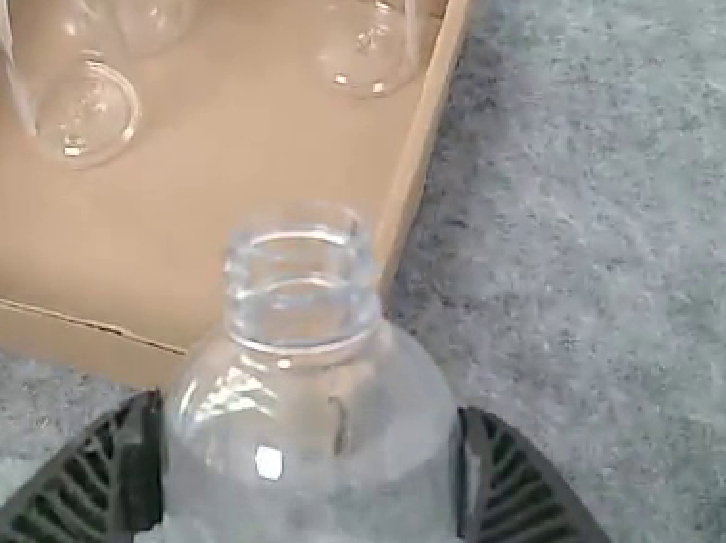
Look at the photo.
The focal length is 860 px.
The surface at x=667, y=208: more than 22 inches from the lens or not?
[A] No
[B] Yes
[A] No
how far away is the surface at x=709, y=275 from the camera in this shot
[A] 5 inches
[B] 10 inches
[B] 10 inches
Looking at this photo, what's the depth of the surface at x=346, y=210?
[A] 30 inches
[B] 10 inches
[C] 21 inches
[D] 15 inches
[B] 10 inches
